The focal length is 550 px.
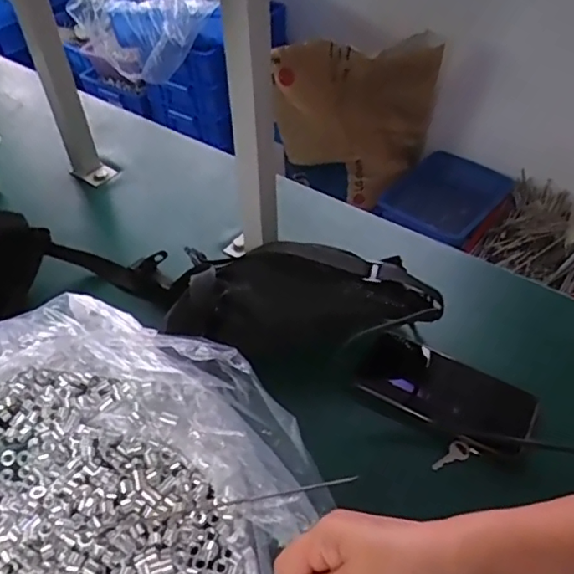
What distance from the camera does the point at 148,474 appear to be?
465mm

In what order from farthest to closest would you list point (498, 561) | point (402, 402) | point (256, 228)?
point (256, 228)
point (402, 402)
point (498, 561)

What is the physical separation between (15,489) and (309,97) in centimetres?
119.2

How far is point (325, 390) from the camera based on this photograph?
1.659ft

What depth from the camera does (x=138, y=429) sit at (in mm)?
480

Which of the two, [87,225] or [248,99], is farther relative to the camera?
[87,225]

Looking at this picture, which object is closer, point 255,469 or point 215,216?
point 255,469

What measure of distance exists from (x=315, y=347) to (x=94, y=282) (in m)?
0.28

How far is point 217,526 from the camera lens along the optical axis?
17.61 inches

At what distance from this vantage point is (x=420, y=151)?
63.94 inches

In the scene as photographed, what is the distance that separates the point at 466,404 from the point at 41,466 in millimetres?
386

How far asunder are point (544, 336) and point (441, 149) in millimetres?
1148

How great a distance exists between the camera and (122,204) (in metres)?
0.78

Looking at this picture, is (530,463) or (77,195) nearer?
(530,463)

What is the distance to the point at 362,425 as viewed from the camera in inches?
19.46

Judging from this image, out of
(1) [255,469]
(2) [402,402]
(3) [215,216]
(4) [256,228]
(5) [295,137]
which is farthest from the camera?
(5) [295,137]

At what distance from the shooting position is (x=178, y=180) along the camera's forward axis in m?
0.77

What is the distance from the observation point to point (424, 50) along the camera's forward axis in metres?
1.28

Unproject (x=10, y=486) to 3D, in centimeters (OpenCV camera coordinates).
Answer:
(-23.9, 17.2, 47.7)

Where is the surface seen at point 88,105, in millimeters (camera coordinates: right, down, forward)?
(-304, -277, 845)

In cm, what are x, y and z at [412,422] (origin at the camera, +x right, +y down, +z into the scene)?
(11.5, 12.4, 50.4)

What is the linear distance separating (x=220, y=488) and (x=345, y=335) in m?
0.19

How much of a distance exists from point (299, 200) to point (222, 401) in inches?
10.87
